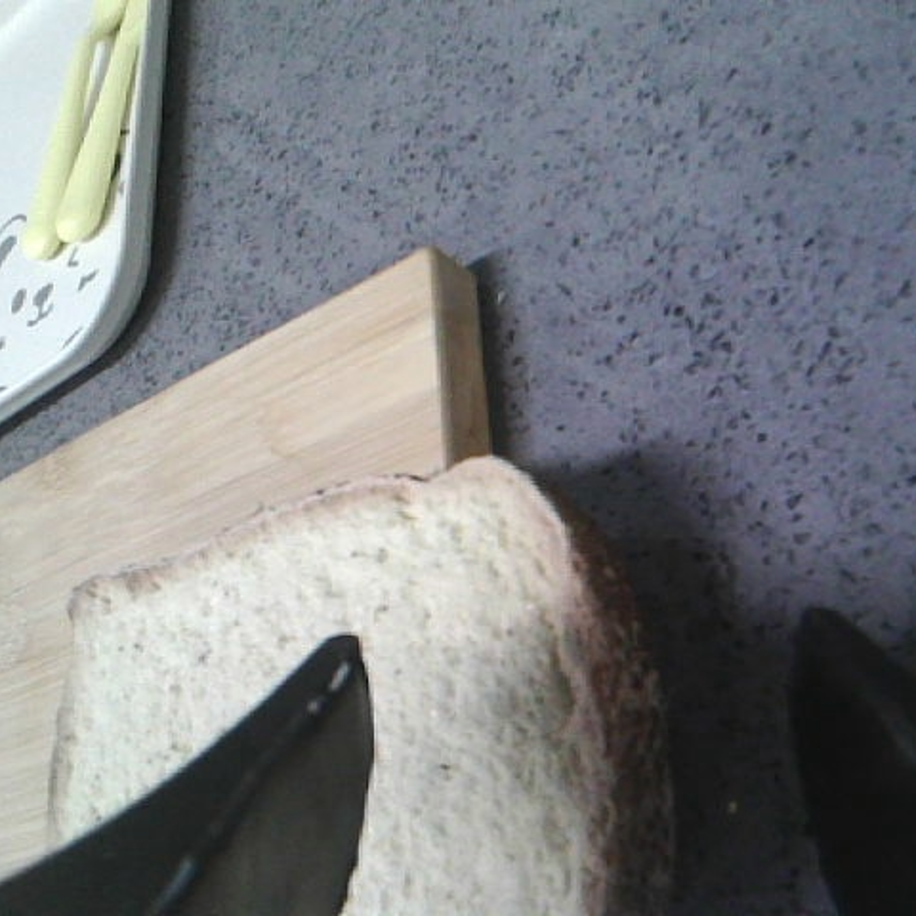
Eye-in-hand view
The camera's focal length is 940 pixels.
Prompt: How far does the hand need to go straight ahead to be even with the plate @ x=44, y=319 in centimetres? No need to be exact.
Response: The plate: 24 cm.

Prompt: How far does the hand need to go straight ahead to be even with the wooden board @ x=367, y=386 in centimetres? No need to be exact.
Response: The wooden board: 11 cm.

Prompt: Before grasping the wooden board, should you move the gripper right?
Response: No.

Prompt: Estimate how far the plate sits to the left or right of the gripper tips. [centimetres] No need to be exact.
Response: Estimate: 20 cm to the left.

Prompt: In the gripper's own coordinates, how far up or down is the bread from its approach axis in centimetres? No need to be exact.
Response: Target offset 3 cm down.

